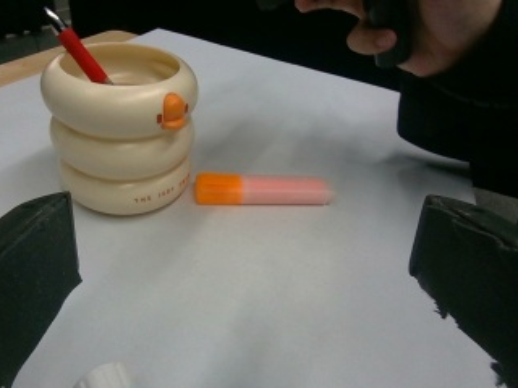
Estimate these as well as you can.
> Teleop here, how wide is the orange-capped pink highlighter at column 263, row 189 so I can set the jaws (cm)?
2.3 cm
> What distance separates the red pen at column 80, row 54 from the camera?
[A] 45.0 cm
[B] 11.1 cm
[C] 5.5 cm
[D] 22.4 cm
[D]
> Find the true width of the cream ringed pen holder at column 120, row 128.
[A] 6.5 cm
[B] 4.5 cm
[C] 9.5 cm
[C]
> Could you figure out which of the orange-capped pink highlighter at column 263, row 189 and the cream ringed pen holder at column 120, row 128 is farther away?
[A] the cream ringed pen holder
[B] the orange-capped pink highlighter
[B]
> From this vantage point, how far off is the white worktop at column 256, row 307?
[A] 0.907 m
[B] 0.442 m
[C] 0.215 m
[C]
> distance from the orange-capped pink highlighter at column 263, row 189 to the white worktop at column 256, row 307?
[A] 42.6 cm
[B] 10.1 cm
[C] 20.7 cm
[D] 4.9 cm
[B]
